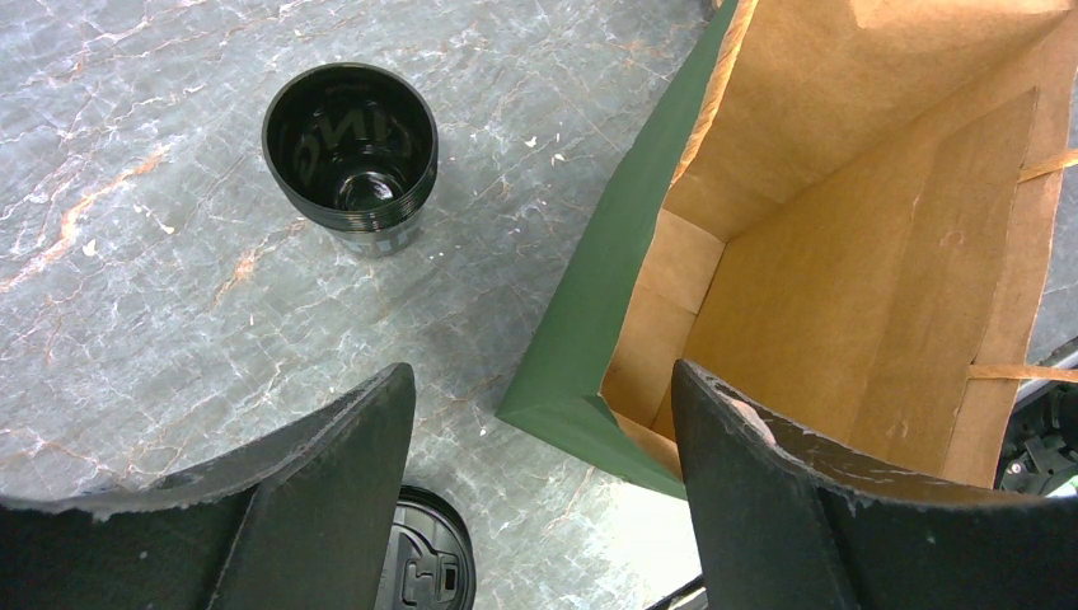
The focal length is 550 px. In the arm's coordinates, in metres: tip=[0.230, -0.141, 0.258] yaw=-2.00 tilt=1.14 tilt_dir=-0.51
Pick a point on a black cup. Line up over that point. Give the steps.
Black cup: at (350, 130)
Where the gripper would land: (484, 421)
Error right in the picture: about -0.091 m
Error up in the picture: about 0.176 m
Picture right, in the arm's axes = (cos(yaw), sin(yaw)) = (cos(-2.00), sin(-2.00)) = (-0.416, -0.909)
Picture up, in the arm's axes = (-sin(yaw), cos(yaw)) = (0.909, -0.416)
Move = error right * picture right + error up * picture up = -0.091 * (-0.416, -0.909) + 0.176 * (0.909, -0.416) = (0.198, 0.010) m
New position = tip + move = (0.230, -0.141) + (0.198, 0.010) = (0.428, -0.131) m
Length of the move = sqrt(0.198^2 + 0.010^2) = 0.198 m
Lined up already (within 0.02 m)? 0.198 >= 0.02, so no
